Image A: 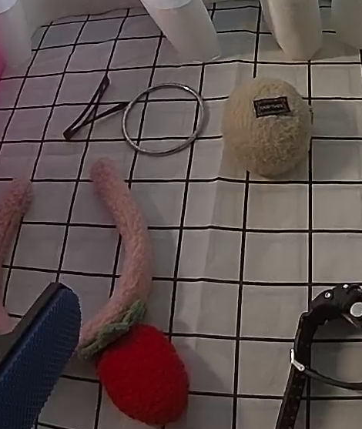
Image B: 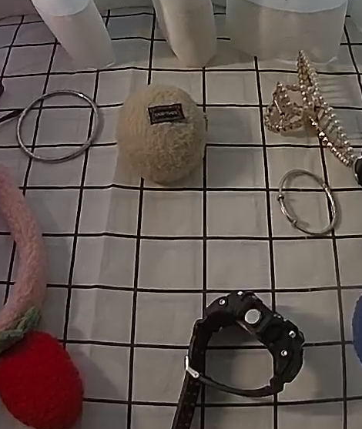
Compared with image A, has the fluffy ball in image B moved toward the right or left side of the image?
left

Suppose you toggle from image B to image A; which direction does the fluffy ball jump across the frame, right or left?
right

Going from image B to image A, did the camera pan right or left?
left

